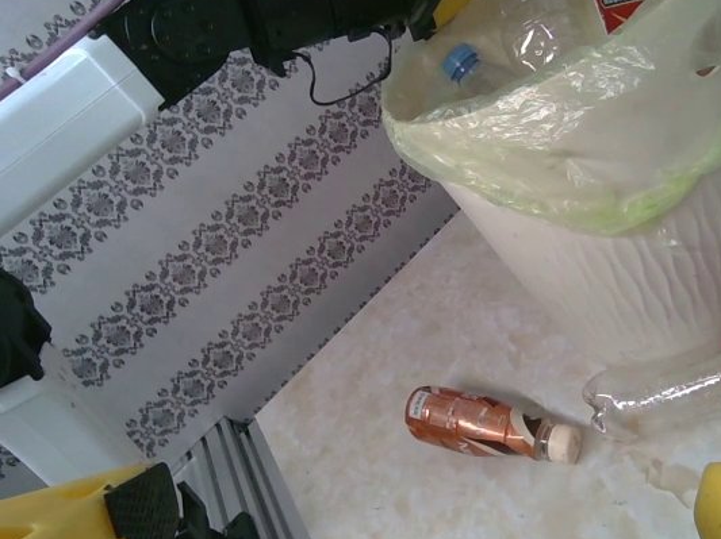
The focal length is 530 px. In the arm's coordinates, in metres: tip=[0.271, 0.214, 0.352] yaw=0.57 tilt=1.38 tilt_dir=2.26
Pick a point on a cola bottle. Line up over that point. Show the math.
Cola bottle: at (718, 381)
Spot straight below the gripper: below the picture
Gap right in the picture: about 0.070 m
Gap up in the picture: about 0.212 m
Picture right, in the arm's axes = (cos(yaw), sin(yaw)) = (cos(0.57), sin(0.57)) = (0.842, 0.540)
Picture up, in the arm's axes = (-sin(yaw), cos(yaw)) = (-0.540, 0.842)
Move = gap right * picture right + gap up * picture up = 0.070 * (0.842, 0.540) + 0.212 * (-0.540, 0.842) = (-0.056, 0.216) m
New position = tip + move = (0.271, 0.214) + (-0.056, 0.216) = (0.215, 0.430) m
Distance to move = sqrt((-0.056)^2 + 0.216^2) = 0.223 m
Lined up before the move (within 0.02 m)? 0.223 >= 0.02, so no
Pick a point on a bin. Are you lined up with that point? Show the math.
Bin: at (649, 255)
Spot straight below the gripper: below the picture
Gap right in the picture: about 0.063 m
Gap up in the picture: about 0.247 m
Picture right, in the arm's axes = (cos(yaw), sin(yaw)) = (cos(0.57), sin(0.57)) = (0.842, 0.540)
Picture up, in the arm's axes = (-sin(yaw), cos(yaw)) = (-0.540, 0.842)
Move = gap right * picture right + gap up * picture up = 0.063 * (0.842, 0.540) + 0.247 * (-0.540, 0.842) = (-0.080, 0.242) m
New position = tip + move = (0.271, 0.214) + (-0.080, 0.242) = (0.191, 0.456) m
Distance to move = sqrt((-0.080)^2 + 0.242^2) = 0.255 m
Lined up (within 0.02 m)? 0.255 >= 0.02, so no
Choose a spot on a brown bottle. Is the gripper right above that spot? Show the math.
Brown bottle: at (479, 423)
Spot straight below the gripper: below the picture
Gap right in the picture: about -0.124 m
Gap up in the picture: about 0.246 m
Picture right, in the arm's axes = (cos(yaw), sin(yaw)) = (cos(0.57), sin(0.57)) = (0.842, 0.540)
Picture up, in the arm's axes = (-sin(yaw), cos(yaw)) = (-0.540, 0.842)
Move = gap right * picture right + gap up * picture up = -0.124 * (0.842, 0.540) + 0.246 * (-0.540, 0.842) = (-0.237, 0.140) m
New position = tip + move = (0.271, 0.214) + (-0.237, 0.140) = (0.034, 0.354) m
Distance to move = sqrt((-0.237)^2 + 0.140^2) = 0.275 m
Lined up (within 0.02 m)? 0.275 >= 0.02, so no
